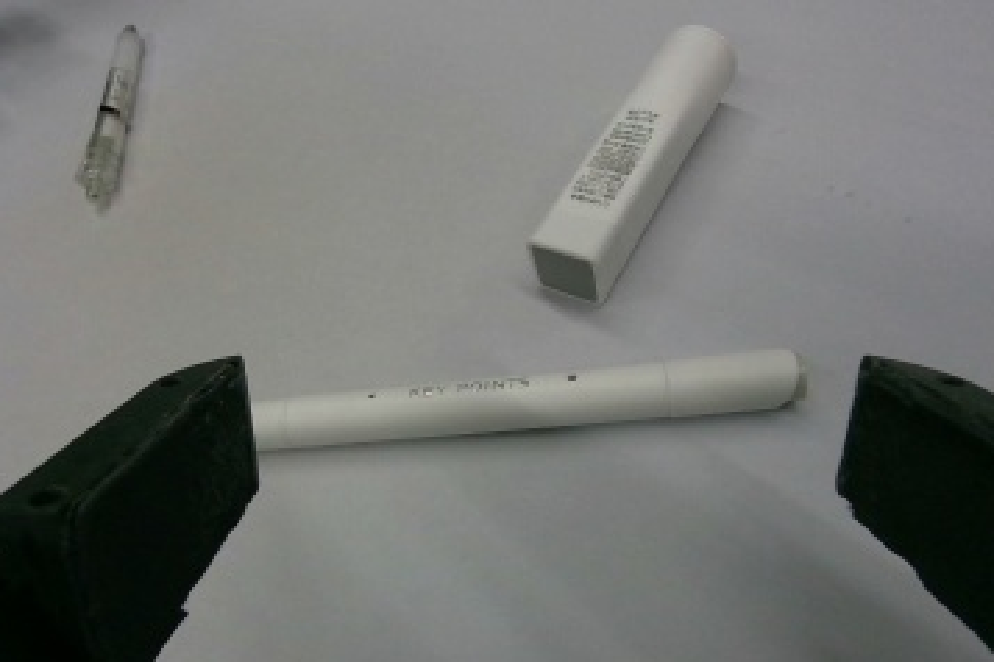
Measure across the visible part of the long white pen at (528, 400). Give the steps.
True size ≈ 1.1 cm
Edges: (526, 380), (531, 430)
Apparent size = √((531 − 526)² + (430 − 380)²) = 50 px
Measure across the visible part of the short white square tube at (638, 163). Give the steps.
True size ≈ 2.2 cm
Edges: (598, 140), (670, 182)
Apparent size = √((670 − 598)² + (182 − 140)²) = 83 px
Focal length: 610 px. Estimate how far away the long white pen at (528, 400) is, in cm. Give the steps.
Distance = focal length × true size ÷ apparent size = 610 × 1.1 ÷ 50 = 13.4 cm
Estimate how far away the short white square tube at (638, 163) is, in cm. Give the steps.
Distance = focal length × true size ÷ apparent size = 610 × 2.2 ÷ 83 = 16.2 cm
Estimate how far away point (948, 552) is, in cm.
7.0
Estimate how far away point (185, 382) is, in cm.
8.0
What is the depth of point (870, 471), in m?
0.08
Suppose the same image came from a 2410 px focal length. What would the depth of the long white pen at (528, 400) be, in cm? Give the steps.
Distance = focal length × true size ÷ apparent size = 2410 × 1.1 ÷ 50 = 53.0 cm
